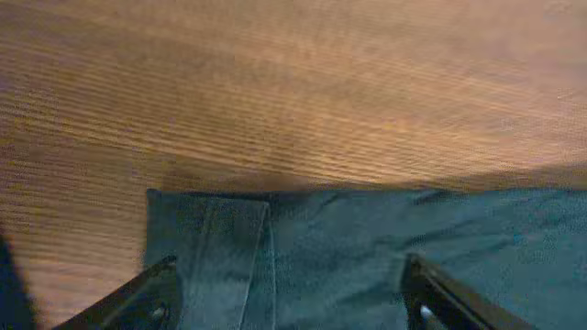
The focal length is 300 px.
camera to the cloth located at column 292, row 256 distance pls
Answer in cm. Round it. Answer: 13 centimetres
